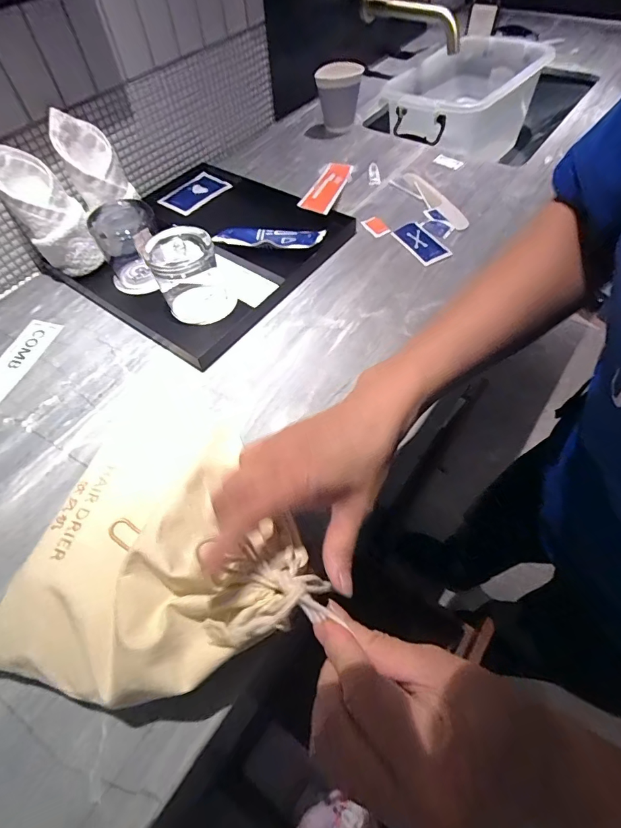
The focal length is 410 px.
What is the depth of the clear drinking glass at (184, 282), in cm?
48.3
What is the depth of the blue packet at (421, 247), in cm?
56.6
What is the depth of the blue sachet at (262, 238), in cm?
55.7
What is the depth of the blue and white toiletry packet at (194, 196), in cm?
66.8
